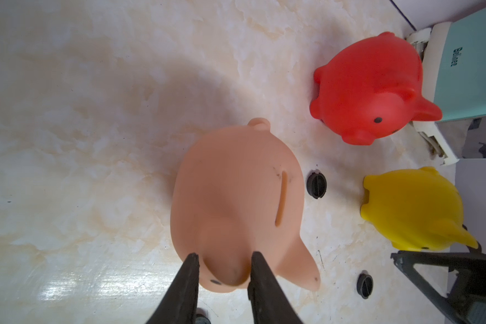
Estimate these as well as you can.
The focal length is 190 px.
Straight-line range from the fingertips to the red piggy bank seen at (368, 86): 22.2 cm.
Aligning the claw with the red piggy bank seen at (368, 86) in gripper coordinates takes 15.4 cm to the right and 6.4 cm up.
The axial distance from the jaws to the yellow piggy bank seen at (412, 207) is 14.0 cm.
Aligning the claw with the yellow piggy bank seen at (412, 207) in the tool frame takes 26.4 cm to the right and 8.5 cm down.
